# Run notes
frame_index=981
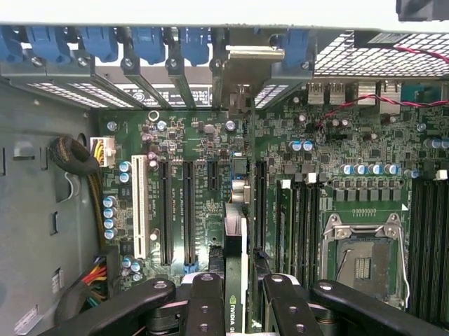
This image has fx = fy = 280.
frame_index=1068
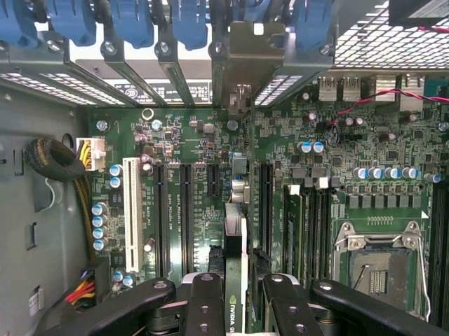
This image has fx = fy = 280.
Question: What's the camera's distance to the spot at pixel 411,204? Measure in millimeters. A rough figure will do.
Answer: The camera is separated from the spot at pixel 411,204 by 219 mm.

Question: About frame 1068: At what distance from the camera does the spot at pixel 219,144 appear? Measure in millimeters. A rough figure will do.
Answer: The distance between the lens and the spot at pixel 219,144 is 216 mm.

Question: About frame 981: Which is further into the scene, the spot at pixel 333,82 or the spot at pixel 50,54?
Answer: Comparing the spot at pixel 50,54 and the spot at pixel 333,82, the more distant object is the spot at pixel 333,82.

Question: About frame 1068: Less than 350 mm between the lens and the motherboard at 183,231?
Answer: Yes

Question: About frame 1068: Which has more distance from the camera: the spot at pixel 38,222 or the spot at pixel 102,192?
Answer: As for the spot at pixel 102,192 and the spot at pixel 38,222, the farther away is the spot at pixel 102,192.

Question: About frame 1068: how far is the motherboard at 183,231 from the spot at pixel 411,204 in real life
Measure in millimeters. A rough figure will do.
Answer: A straight line from the spot at pixel 411,204 to the motherboard at 183,231 would be 184 mm long.

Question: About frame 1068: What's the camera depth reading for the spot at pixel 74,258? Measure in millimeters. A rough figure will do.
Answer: The range from the camera to the spot at pixel 74,258 is 201 mm.

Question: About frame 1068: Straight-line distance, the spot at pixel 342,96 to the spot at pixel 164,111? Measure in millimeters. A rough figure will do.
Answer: The distance of the spot at pixel 342,96 from the spot at pixel 164,111 is about 134 mm.

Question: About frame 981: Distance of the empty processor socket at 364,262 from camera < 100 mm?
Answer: No

